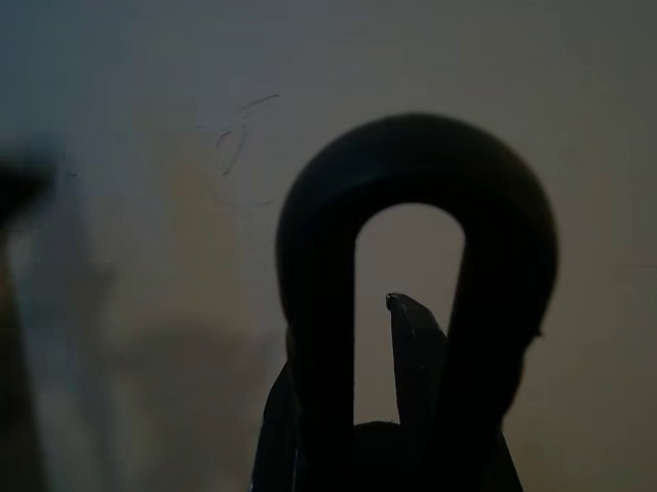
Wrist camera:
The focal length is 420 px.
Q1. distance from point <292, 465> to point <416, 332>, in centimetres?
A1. about 3.6 centimetres

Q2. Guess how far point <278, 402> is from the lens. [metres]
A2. about 0.072 metres

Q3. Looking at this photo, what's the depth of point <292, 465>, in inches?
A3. about 2.7 inches

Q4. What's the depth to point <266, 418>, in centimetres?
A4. about 8.3 centimetres

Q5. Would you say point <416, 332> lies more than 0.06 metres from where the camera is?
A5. yes

